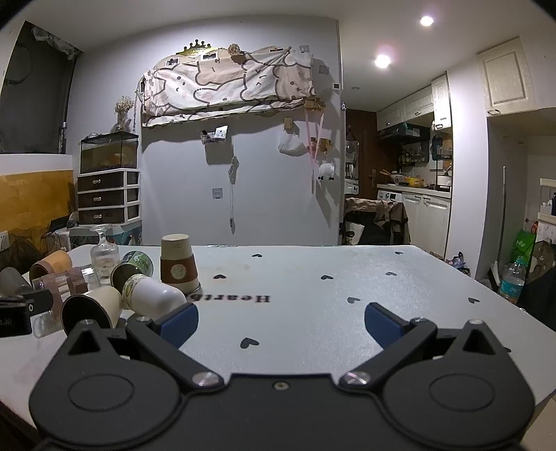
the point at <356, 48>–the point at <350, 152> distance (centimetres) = 194
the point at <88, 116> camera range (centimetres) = 115
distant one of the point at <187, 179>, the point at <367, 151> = point at <367, 151>
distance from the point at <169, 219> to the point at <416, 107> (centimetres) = 254
